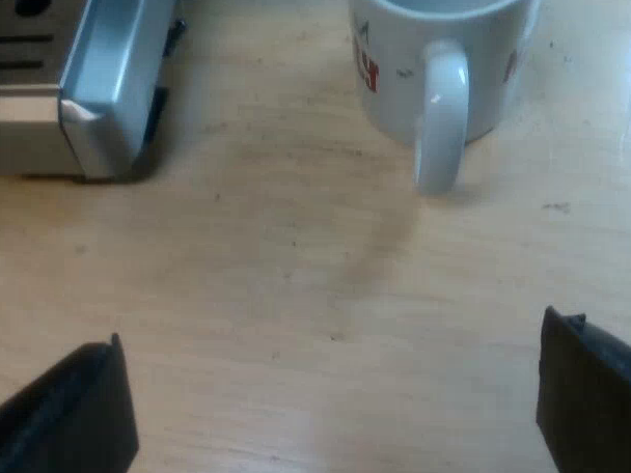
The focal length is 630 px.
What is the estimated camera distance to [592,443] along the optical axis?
93 millimetres

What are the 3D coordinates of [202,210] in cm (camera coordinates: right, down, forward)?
(-5.8, -1.4, 32.8)

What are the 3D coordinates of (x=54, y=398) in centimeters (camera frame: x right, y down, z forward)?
(-3.4, 2.1, 8.4)

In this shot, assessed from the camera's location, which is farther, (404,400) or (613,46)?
(613,46)

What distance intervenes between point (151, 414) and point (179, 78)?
0.189m

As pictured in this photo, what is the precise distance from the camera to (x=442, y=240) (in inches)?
11.98

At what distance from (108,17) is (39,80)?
4.9 cm

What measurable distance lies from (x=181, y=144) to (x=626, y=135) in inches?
9.03

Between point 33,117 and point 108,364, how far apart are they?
0.754 feet

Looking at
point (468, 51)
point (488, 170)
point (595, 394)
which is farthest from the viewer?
point (488, 170)

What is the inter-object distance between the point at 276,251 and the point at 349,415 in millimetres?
87

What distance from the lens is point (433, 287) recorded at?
0.294 metres

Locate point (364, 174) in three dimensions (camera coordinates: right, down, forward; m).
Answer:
(0.025, -0.032, 0.325)

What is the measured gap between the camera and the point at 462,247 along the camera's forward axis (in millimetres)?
301

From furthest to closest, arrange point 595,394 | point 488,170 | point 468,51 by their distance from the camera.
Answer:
point 488,170
point 468,51
point 595,394

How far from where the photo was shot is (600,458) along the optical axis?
9.1 cm

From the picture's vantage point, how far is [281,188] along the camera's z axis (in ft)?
1.074

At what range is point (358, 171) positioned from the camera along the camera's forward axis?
32.6cm

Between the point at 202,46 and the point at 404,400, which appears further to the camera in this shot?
the point at 202,46

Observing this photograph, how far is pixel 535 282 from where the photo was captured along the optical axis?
0.290 meters

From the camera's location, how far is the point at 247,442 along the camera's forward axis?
0.275m

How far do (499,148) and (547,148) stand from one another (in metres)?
0.023

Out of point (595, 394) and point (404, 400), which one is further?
point (404, 400)
